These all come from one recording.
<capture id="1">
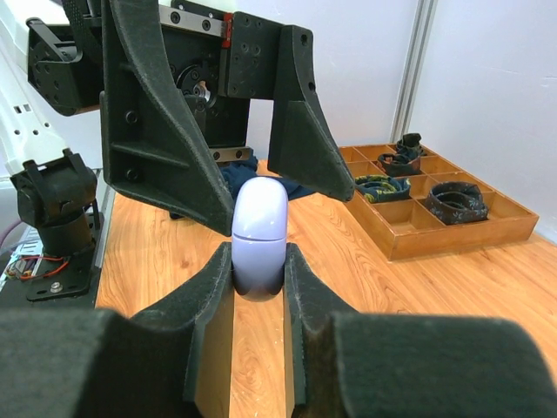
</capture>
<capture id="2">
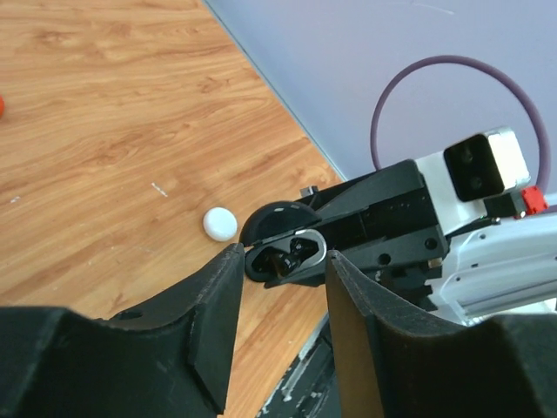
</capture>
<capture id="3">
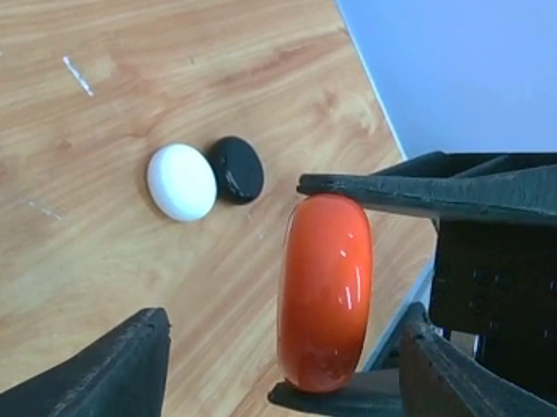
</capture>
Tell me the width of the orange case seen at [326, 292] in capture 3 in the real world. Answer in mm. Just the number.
20

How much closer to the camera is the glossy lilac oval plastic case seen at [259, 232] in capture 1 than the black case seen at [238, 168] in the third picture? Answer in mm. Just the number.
324

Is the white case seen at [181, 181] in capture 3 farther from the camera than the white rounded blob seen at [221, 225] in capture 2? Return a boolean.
false

